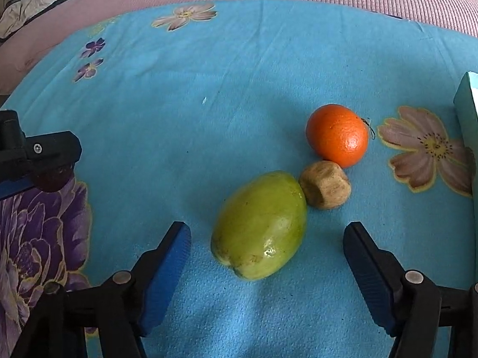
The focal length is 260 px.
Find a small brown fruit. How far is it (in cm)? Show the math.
Location: (325, 185)
Edge pixels: (315, 162), (335, 208)
Apparent size = √((335 - 315)² + (208 - 162)²) = 50 px
Real size ≈ 2.4 cm
Distance from the camera = focal length · real size / apparent size = 260 · 2.4 / 50 = 12.5 cm
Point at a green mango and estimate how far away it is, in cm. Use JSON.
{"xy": [260, 227], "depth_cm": 9.6}
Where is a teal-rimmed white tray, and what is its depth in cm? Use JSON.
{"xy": [477, 172], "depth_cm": 11.1}
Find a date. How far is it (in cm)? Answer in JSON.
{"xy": [52, 179], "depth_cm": 11.0}
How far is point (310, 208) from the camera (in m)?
0.129
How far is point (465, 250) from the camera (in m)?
0.102
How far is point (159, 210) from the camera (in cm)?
13.5
